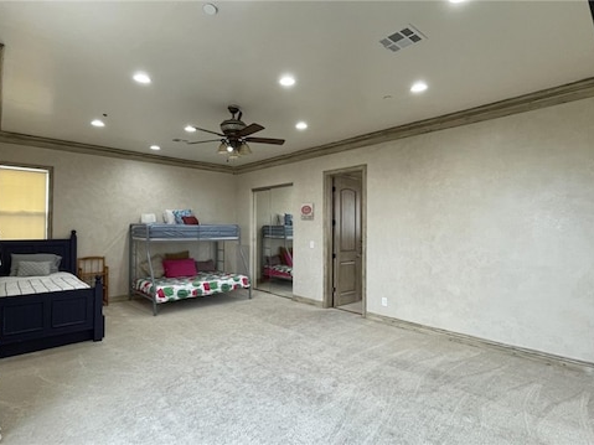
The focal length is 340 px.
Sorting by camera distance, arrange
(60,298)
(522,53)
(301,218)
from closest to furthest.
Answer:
(522,53), (60,298), (301,218)

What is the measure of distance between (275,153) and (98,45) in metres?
4.02

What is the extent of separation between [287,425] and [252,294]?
4677 mm

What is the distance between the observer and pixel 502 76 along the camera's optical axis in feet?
10.6

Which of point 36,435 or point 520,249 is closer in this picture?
point 36,435

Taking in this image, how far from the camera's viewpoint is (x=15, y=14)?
86.6 inches

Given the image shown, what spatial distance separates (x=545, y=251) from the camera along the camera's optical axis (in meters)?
3.62

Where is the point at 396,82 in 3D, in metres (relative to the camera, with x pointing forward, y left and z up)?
(3.36, -0.96, 1.37)

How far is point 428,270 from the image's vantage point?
4.53 meters

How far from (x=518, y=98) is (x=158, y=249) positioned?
6.21m

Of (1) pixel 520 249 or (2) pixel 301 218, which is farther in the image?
(2) pixel 301 218

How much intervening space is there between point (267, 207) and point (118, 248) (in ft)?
11.7

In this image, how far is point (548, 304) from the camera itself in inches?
141

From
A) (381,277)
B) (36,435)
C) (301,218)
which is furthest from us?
(301,218)

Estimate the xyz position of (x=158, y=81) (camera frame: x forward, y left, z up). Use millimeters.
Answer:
(3226, 1356, 1373)

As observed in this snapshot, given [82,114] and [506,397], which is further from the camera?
[82,114]

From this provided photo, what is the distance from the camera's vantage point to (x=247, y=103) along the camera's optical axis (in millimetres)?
3815

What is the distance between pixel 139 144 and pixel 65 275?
2.42 metres

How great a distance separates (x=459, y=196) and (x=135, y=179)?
18.3 ft

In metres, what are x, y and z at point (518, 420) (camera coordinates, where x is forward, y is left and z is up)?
(2.52, -1.59, -1.43)

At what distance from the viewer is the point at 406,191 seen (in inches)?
188

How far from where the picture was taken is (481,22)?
7.89ft

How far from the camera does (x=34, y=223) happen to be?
17.4 ft
